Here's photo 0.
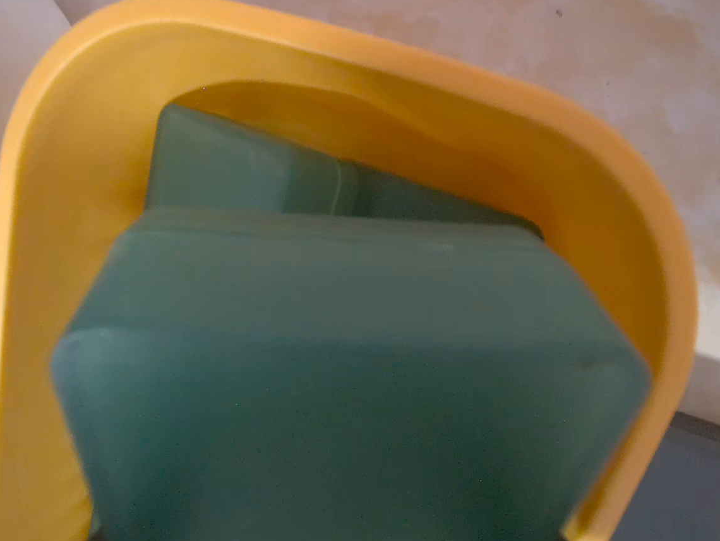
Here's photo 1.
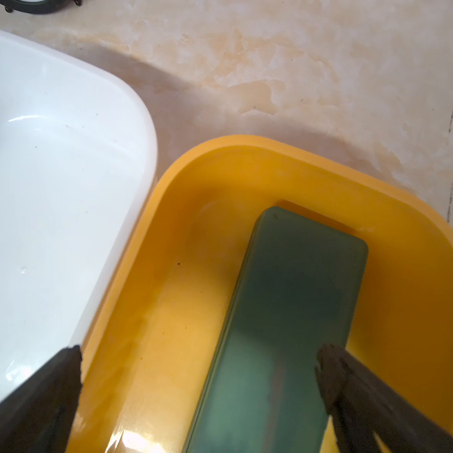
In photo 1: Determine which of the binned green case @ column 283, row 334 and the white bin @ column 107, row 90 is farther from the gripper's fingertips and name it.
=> the white bin
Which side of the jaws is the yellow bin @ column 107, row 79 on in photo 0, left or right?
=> left
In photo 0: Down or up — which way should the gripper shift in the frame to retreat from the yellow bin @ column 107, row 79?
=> down
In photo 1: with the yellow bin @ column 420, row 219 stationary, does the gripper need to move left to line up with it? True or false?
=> false
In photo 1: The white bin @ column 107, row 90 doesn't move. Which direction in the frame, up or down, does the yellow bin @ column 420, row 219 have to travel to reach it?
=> up
